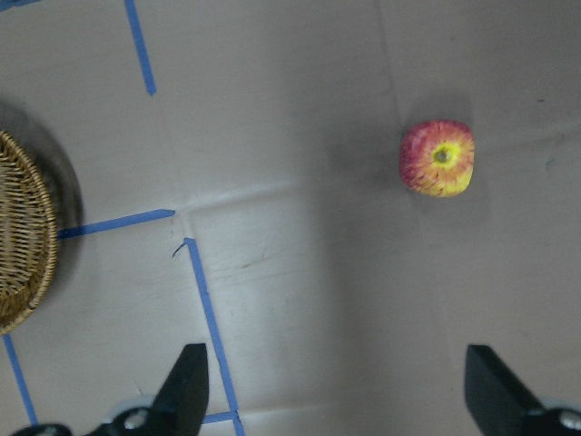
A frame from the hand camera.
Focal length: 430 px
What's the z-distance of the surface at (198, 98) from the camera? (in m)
0.413 m.

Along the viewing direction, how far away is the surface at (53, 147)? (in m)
0.427 m.

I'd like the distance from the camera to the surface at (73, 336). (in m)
0.461 m.

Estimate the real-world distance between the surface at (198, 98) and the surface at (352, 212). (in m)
0.189 m.

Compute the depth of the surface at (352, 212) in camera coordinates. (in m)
0.428 m.

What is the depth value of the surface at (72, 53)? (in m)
0.410 m.

